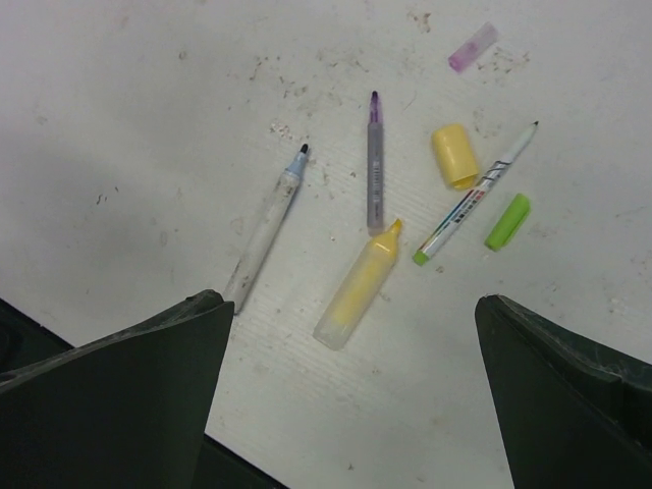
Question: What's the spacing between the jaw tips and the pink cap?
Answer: 25.2 cm.

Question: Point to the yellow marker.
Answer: (x=360, y=286)

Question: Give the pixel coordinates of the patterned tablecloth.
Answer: Not found.

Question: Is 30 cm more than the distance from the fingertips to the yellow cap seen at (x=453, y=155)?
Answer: Yes.

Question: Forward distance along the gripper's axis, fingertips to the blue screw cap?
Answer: Can't see any blue screw cap.

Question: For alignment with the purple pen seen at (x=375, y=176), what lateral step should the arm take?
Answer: 1.4 cm to the right.

